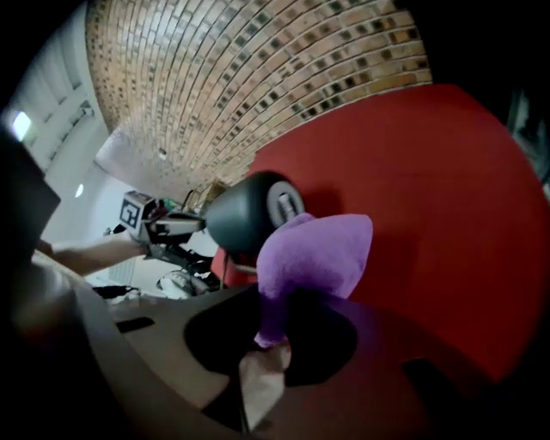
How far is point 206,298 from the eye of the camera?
62 mm

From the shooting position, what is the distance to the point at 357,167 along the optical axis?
0.209m

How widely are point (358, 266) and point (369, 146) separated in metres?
0.242

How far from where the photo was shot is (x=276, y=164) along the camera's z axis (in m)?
0.418

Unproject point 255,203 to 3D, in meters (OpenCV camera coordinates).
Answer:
(-0.022, -0.017, 0.156)

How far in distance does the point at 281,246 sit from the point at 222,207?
0.131 meters

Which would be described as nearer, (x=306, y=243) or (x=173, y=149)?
(x=306, y=243)

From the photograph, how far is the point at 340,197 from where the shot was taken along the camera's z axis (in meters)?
0.212

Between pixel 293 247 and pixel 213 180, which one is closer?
pixel 293 247

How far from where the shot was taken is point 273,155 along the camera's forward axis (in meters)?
0.462

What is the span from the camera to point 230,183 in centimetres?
160.1

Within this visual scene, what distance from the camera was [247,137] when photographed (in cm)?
83.6

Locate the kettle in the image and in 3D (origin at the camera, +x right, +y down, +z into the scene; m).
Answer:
(245, 219), at (-0.035, 0.002, 0.159)

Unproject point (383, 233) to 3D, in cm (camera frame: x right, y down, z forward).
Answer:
(14.8, 2.1, 14.3)

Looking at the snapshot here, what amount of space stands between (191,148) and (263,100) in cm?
92.5

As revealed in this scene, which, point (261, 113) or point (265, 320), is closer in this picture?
point (265, 320)

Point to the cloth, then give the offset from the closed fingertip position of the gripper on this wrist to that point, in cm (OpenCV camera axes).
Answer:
(314,253), offset (3.9, -2.5, -1.0)

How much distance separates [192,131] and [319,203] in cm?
119.1

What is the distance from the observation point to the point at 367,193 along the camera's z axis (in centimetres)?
17.9
